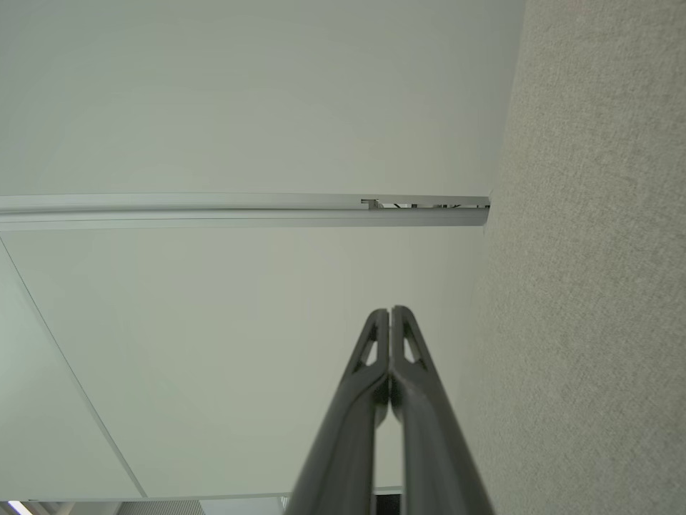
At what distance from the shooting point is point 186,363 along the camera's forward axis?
890mm

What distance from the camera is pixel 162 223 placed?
2.516 feet

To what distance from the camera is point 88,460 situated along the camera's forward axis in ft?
3.353

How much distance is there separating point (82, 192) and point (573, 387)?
2.899ft

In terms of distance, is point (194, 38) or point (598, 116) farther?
point (194, 38)

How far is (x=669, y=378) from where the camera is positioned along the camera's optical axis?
12.7cm

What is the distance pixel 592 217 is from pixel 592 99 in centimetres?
7.3

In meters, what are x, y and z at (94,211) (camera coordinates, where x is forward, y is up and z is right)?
(0.776, 0.091, -0.500)

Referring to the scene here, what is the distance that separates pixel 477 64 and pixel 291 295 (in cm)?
57.4

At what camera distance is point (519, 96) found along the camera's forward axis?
0.326 meters

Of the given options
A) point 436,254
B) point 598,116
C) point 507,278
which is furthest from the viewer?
point 436,254

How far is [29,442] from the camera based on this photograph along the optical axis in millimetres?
1008

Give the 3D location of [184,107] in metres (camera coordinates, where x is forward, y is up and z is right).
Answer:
(0.679, 0.264, -0.279)

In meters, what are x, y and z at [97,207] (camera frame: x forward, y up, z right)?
(0.769, 0.099, -0.490)

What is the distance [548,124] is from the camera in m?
0.255

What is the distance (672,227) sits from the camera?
0.135 metres

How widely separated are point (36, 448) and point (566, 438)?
1.362 m

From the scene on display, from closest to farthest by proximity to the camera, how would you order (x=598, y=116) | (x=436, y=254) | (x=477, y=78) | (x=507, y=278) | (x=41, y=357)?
(x=598, y=116)
(x=507, y=278)
(x=477, y=78)
(x=436, y=254)
(x=41, y=357)

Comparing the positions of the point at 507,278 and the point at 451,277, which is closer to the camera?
the point at 507,278

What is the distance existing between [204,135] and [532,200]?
608mm

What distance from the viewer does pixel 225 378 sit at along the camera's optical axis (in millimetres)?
897

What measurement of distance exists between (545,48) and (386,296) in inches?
22.45

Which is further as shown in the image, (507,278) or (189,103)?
(189,103)
